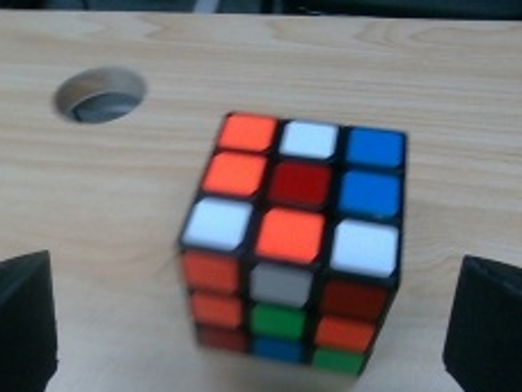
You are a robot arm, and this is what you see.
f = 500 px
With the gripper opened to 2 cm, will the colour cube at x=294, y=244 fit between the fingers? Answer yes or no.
No
